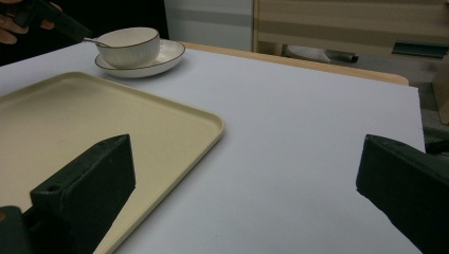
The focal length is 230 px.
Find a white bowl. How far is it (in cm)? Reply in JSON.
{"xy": [132, 50], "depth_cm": 38.2}
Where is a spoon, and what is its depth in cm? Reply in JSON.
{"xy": [88, 39], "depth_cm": 39.1}
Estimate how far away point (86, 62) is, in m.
0.520
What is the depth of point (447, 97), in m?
1.549
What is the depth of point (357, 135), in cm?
27.3
